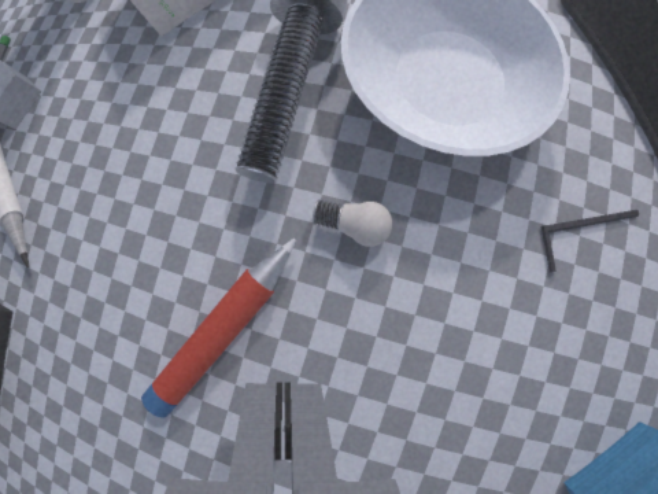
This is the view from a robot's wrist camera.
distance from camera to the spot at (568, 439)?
16.8 cm
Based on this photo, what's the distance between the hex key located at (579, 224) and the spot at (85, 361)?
26.5 cm
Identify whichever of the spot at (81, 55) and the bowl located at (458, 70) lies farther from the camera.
the spot at (81, 55)
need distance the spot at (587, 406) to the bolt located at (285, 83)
20.7 cm
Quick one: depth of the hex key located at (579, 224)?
17.8 cm
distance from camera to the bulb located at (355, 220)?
17.7 cm
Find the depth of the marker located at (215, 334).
17.9 cm
